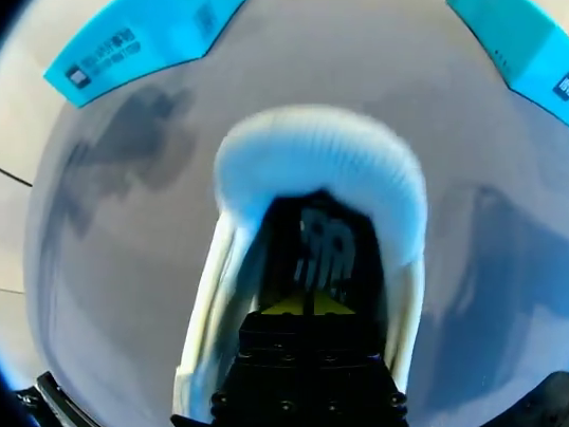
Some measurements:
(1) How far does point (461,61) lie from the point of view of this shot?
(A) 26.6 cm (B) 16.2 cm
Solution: B
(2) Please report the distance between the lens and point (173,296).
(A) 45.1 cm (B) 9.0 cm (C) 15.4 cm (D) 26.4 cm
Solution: C
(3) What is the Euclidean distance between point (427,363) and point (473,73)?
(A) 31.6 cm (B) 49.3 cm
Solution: A
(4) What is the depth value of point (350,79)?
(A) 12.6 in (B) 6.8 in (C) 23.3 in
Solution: B
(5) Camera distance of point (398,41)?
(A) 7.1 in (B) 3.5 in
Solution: A
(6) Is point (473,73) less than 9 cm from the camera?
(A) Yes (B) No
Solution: B
